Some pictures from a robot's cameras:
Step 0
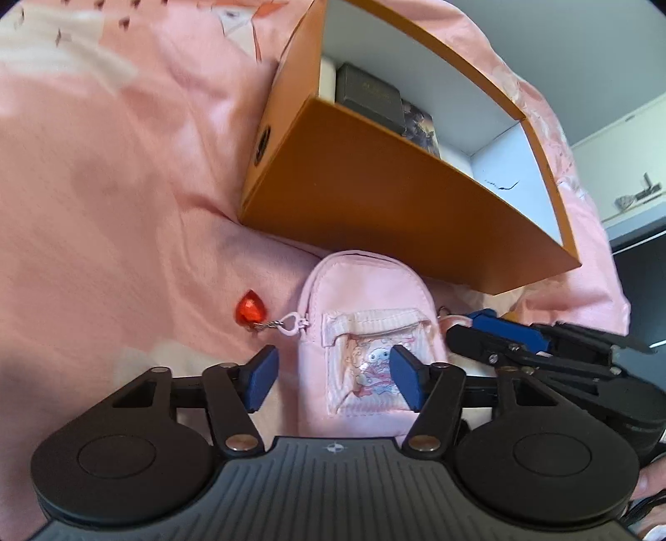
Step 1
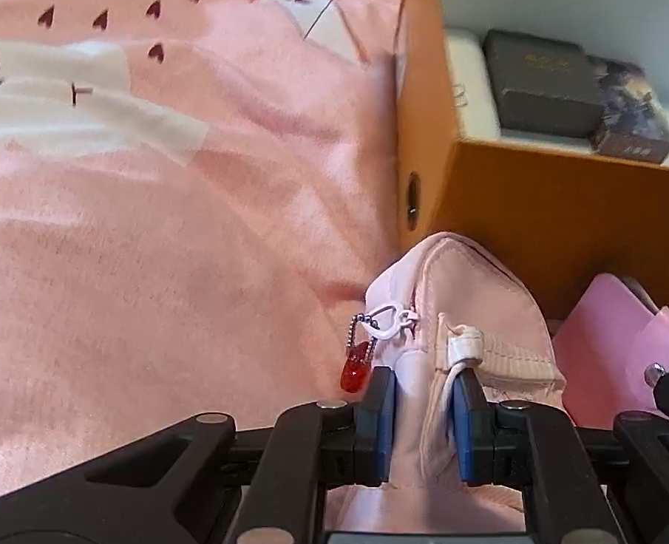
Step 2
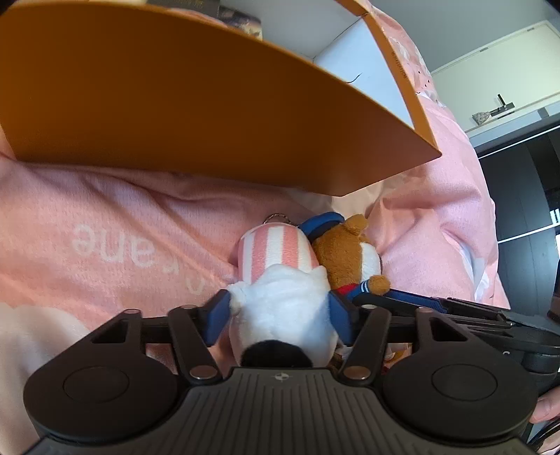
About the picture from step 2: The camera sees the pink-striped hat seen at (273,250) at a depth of 5.7 in.
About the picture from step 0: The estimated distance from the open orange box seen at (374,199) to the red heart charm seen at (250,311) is 3.4 in.
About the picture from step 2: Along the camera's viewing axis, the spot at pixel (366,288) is 6.0 in out.
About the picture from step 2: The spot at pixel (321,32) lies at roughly 9.2 in from the camera.
